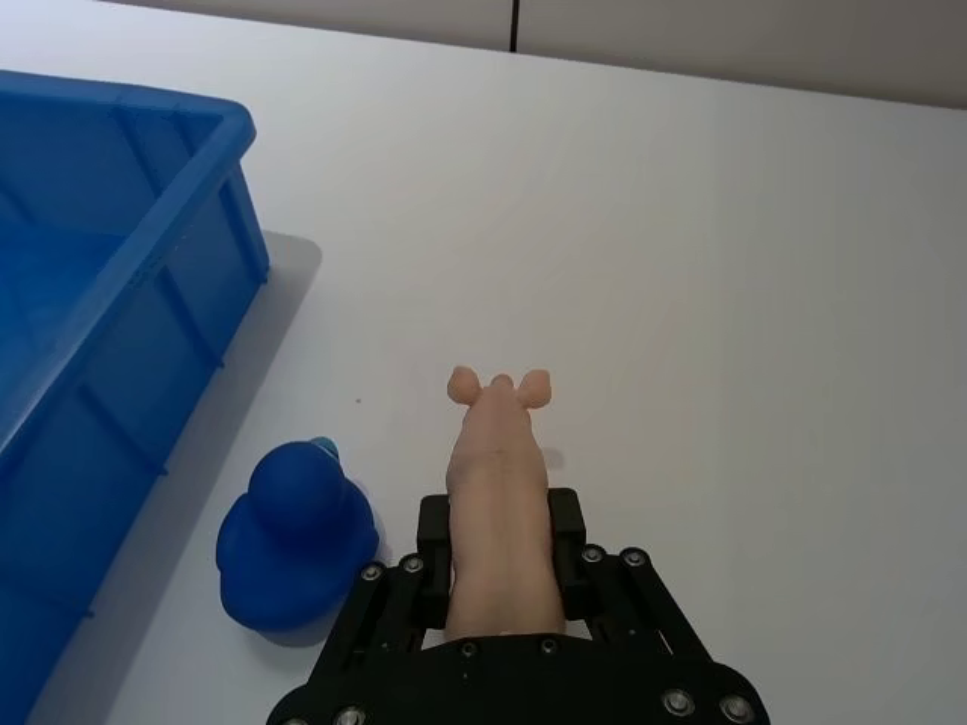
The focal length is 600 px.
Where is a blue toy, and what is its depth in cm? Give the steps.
Position in the image: (296, 536)
Edges: (235, 620), (342, 473)
Apparent size = sqrt((342 - 235)^2 + (620 - 473)^2) = 182 px
Real size ≈ 4.8 cm
Distance = focal length * real size / apparent size = 600 * 4.8 / 182 = 15.8 cm
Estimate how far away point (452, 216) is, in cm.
29.6
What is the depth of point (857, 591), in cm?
19.4
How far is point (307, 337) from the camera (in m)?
0.244
